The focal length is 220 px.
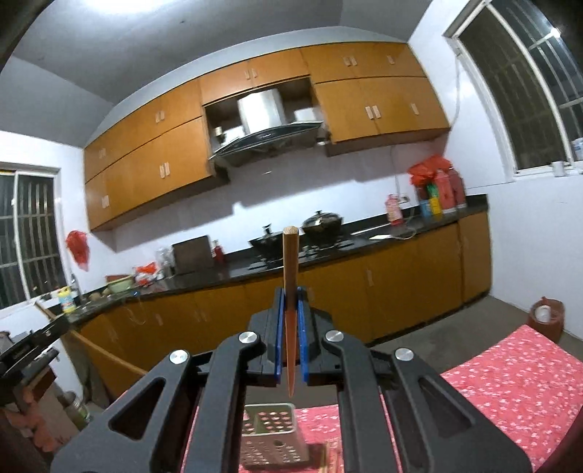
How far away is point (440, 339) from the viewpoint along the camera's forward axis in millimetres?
1168

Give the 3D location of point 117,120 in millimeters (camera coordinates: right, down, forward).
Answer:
(-1822, -1218, 1595)

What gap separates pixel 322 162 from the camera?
187.5 centimetres

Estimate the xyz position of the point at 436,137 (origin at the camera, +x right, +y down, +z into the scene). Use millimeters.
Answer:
(1403, -953, 1685)

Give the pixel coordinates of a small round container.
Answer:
(547, 317)

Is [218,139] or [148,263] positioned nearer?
[218,139]

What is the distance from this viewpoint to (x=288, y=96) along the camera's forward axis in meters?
1.738

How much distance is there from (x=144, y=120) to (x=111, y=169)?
22.74 inches

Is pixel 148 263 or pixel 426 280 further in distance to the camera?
pixel 148 263

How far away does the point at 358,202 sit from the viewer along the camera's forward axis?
1.878 meters

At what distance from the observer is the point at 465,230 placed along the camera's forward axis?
1.283 m

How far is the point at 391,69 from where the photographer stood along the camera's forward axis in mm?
1408

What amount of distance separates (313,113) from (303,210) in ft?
2.980

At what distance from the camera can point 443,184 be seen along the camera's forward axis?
4.772 ft

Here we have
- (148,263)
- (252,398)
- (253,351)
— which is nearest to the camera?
(253,351)

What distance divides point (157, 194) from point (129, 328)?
3.841ft

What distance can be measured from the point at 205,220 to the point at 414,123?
200.7 cm

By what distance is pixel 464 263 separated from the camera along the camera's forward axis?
1.301m
